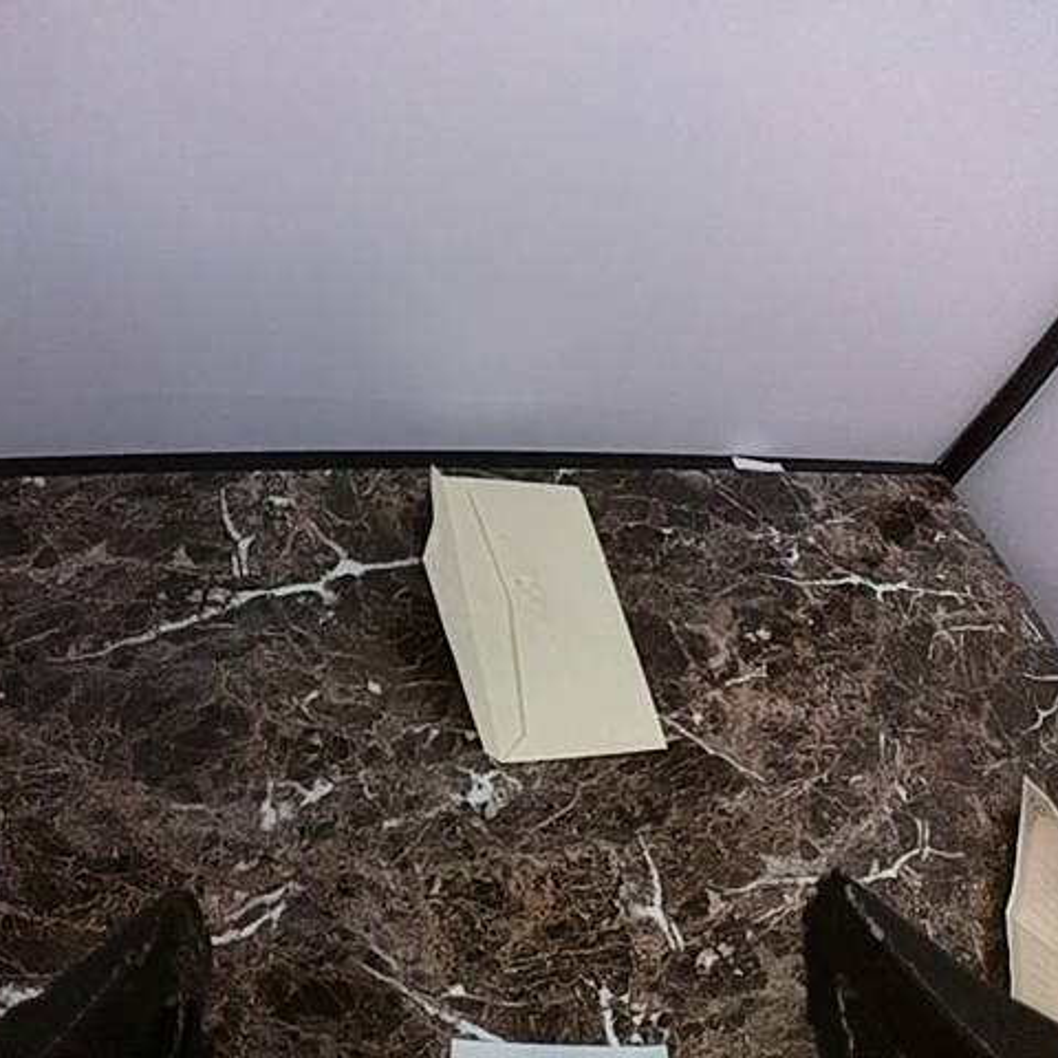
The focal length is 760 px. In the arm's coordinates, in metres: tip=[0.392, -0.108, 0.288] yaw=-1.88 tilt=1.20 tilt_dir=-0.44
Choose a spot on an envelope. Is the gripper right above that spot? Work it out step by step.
Envelope: at (514, 560)
Where the gripper would land: (311, 1049)
Error right in the image ≈ 0.098 m
Error up in the image ≈ 0.314 m
Image right, in the arm's axes = (cos(yaw), sin(yaw)) = (cos(-1.88), sin(-1.88)) = (-0.304, -0.953)
Image up, in the arm's axes = (-sin(yaw), cos(yaw)) = (0.953, -0.304)
Move = error right * image right + error up * image up = 0.098 * (-0.304, -0.953) + 0.314 * (0.953, -0.304) = (0.269, -0.189) m
Target = tip + move = (0.392, -0.108) + (0.269, -0.189) = (0.661, -0.297) m
Length of the move = sqrt(0.269^2 + (-0.189)^2) = 0.329 m
Lined up (within 0.02 m)? 0.329 >= 0.02, so no
